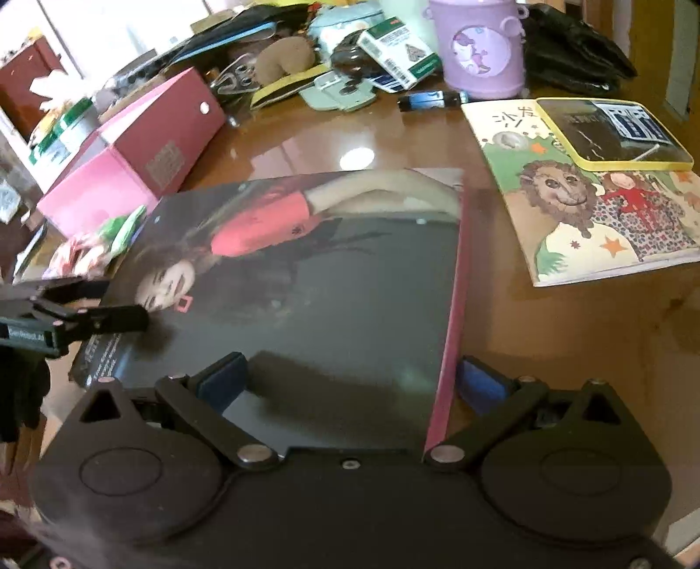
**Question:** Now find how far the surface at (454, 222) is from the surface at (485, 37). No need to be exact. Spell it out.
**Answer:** Twenty-two centimetres

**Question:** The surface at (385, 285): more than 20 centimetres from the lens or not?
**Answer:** No

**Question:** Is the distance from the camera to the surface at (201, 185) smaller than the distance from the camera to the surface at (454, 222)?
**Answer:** No

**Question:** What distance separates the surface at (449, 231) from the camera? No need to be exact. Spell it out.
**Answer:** Fifteen centimetres

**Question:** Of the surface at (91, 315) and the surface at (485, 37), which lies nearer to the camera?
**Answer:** The surface at (91, 315)

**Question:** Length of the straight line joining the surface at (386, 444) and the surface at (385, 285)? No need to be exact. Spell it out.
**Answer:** Seven centimetres

